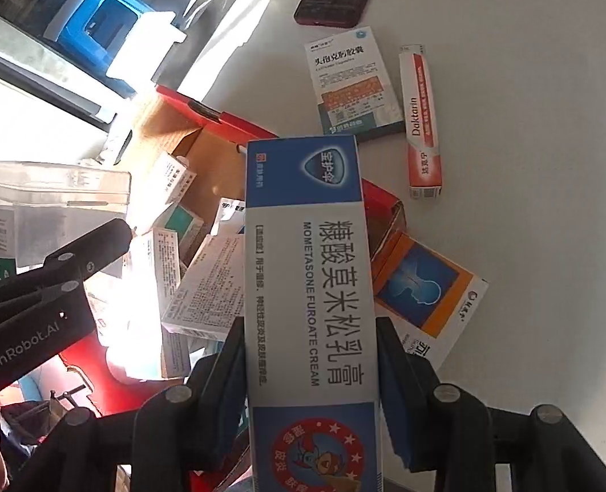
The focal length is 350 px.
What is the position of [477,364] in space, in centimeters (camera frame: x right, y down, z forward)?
(14.6, 10.1, 25.8)

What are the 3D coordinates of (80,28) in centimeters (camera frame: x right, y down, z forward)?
(-80.3, -76.4, 87.8)

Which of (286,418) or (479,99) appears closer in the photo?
(286,418)

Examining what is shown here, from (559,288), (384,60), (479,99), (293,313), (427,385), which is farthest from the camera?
(384,60)

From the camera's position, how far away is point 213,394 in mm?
81

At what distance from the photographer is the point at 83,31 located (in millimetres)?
894

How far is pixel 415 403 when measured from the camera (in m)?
0.076

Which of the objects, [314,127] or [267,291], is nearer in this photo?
[267,291]

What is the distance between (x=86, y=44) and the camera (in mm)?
936

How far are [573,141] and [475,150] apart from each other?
0.107 meters

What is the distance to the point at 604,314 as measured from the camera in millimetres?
222

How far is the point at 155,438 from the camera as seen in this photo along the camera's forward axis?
63 millimetres

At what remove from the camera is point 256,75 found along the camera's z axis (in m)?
0.362

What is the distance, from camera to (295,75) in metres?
0.344

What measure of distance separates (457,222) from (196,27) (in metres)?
0.427

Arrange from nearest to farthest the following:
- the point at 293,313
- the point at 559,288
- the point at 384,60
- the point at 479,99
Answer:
the point at 293,313 < the point at 559,288 < the point at 479,99 < the point at 384,60

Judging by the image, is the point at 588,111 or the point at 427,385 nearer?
the point at 427,385

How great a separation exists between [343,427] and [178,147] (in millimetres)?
332

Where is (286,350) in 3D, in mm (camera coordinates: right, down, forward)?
(-5, 33, 107)

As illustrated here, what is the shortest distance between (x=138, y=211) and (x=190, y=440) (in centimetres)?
30.7

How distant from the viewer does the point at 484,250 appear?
10.55 inches

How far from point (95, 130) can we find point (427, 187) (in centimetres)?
136.5

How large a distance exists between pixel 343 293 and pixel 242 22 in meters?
0.418
